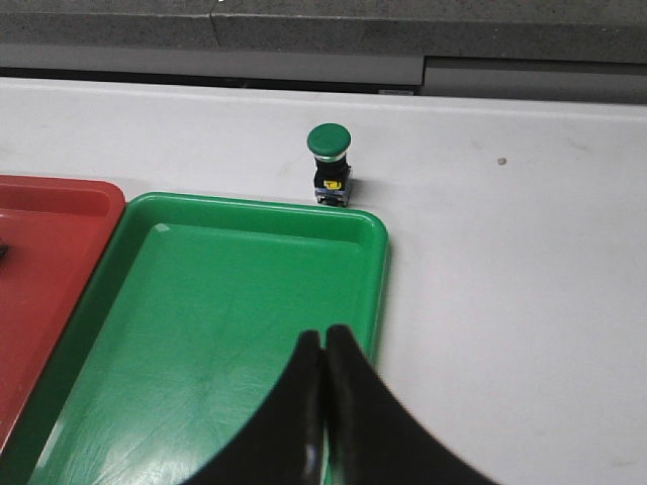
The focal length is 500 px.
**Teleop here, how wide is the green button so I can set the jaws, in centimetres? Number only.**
3.7

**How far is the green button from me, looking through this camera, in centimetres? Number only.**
42.7

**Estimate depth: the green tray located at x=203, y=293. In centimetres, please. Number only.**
43.7

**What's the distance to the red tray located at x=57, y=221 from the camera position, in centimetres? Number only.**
50.3

